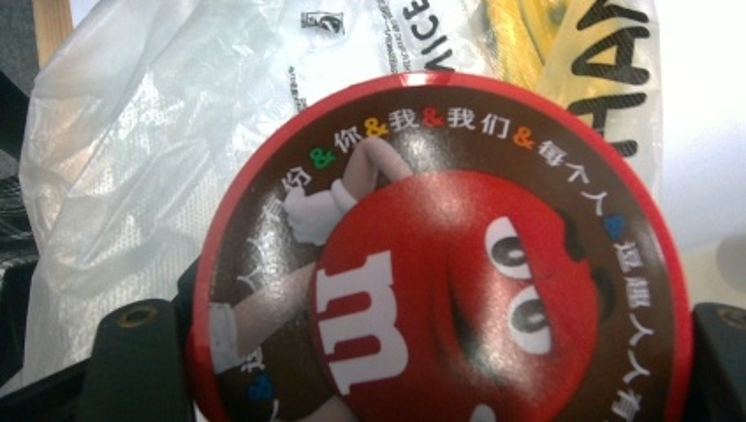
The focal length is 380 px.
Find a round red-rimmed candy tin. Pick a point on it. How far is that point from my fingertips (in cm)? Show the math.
Where the fingertips would meet: pixel (402, 232), depth ≈ 11.2 cm
Round red-rimmed candy tin: pixel (442, 278), depth ≈ 4.4 cm
Ahead = object depth − fingertip depth = 4.4 − 11.2 = -6.8 cm
Right of the fingertips ≈ -0.1 cm
Down from the fingertips ≈ 0.1 cm
Distance = √(ahead² + right² + down²) = √((-6.8)² + (-0.1)² + 0.1²) = 6.8 cm
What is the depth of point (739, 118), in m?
0.183
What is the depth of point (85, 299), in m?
0.110
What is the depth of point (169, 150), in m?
0.128
